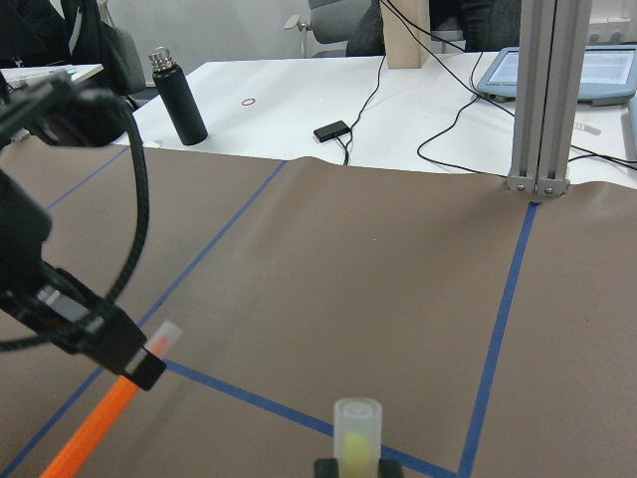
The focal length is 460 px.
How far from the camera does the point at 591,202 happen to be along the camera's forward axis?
21.70 inches

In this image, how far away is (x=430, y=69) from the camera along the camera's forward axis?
46.97 inches

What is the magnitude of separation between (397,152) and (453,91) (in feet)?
0.89

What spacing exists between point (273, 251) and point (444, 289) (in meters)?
0.23

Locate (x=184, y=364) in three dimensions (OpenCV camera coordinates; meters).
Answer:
(-0.148, 0.141, 0.507)

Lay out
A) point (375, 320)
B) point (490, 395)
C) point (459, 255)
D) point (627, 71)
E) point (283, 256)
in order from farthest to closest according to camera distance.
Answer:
point (627, 71) → point (283, 256) → point (459, 255) → point (375, 320) → point (490, 395)

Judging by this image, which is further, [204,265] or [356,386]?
[204,265]

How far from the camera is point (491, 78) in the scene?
3.357ft

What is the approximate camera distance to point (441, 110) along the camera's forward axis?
1022 millimetres

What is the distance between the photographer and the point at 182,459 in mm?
424

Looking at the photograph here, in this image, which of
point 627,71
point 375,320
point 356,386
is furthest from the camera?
point 627,71

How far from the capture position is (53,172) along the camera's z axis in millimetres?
970

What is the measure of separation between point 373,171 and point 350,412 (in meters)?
0.58

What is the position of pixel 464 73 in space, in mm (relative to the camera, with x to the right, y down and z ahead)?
(358, -404, 1129)

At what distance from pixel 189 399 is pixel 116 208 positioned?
44.8 cm

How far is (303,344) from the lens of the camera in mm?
493

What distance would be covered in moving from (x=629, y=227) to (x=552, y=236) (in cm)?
8.1

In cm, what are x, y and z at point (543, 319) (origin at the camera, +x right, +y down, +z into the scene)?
(22.1, 8.0, 45.1)

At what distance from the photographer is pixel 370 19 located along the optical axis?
139.5 centimetres

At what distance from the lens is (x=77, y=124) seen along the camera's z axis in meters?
0.24

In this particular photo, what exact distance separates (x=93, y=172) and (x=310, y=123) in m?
0.49

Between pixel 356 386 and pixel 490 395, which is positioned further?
pixel 356 386

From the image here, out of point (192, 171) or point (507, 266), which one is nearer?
point (507, 266)
